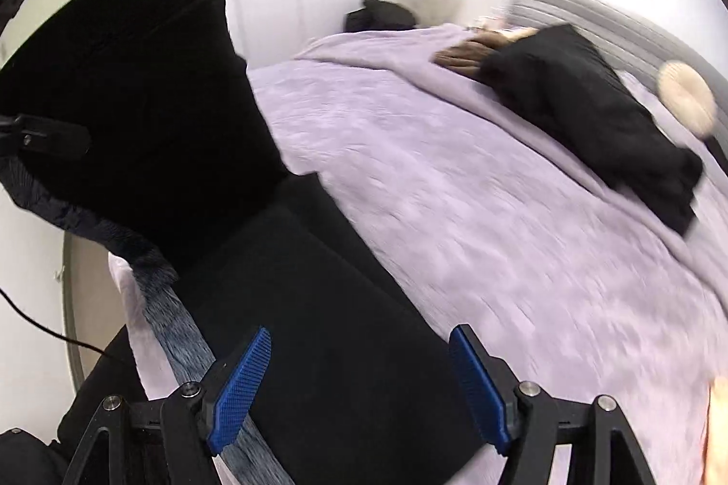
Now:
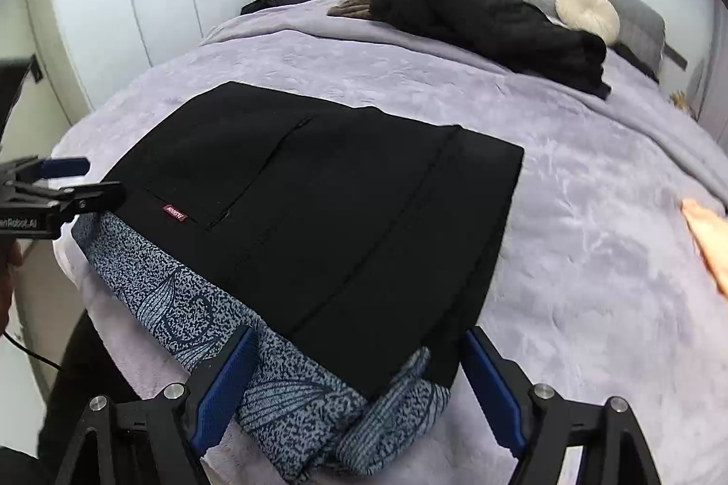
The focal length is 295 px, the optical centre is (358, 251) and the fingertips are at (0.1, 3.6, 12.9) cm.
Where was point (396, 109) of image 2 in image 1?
[476, 236]
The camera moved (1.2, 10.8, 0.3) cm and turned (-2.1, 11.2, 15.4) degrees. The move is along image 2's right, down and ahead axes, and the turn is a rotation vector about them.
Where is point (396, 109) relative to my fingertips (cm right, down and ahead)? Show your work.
Same point in image 1: (476, 236)
Lens distortion: too large to triangulate
Estimated depth ≈ 30.0 cm
Right of the camera ≈ 4.3 cm
Down from the camera ≈ -15.8 cm
Offset = (right, down, depth) − fingertips = (4.3, -15.8, 30.0) − (0.1, 3.6, 12.9) = (4.2, -19.4, 17.1) cm
If I closed now, would that point be between the fingertips? no
